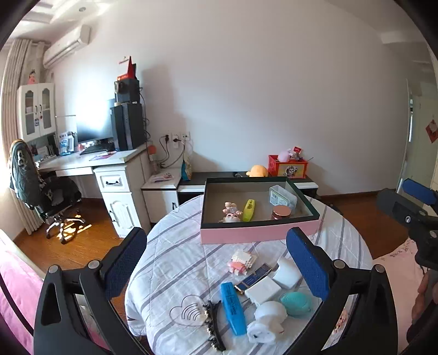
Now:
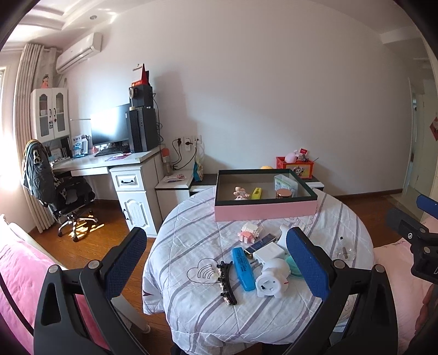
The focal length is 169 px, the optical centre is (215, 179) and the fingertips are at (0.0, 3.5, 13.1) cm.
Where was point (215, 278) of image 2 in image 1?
[201, 320]
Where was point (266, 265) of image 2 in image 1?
[259, 309]
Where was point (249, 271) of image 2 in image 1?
[240, 314]
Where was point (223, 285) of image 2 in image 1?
[210, 329]
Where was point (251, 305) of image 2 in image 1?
[242, 352]
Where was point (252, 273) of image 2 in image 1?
[244, 316]
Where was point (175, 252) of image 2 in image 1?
[156, 285]
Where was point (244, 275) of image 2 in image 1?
[235, 319]
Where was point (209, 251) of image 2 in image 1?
[194, 286]
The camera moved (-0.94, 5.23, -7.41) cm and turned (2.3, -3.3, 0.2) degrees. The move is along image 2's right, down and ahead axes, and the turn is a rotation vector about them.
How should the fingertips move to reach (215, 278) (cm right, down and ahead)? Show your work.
Match in image 1: (201, 320)
Lens distortion: too large to triangulate
Estimated depth ~ 25.7 cm
Right of the camera ~ 0.0 cm
Down from the camera ~ 17.3 cm
From the fingertips = (right, down, depth) - fingertips = (0.0, 17.3, 25.7) - (0.0, 3.5, 13.1) = (0.0, 13.8, 12.6) cm
If I closed now, would that point be between the fingertips? no
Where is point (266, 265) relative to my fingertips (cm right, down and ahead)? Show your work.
Match in image 1: (259, 309)
Lens distortion: too large to triangulate
Estimated depth ~ 24.6 cm
Right of the camera ~ 8.5 cm
Down from the camera ~ 14.2 cm
From the fingertips = (right, down, depth) - fingertips = (8.5, 14.2, 24.6) - (0.0, 3.5, 13.1) = (8.5, 10.7, 11.5) cm
If I closed now, would that point be between the fingertips? no
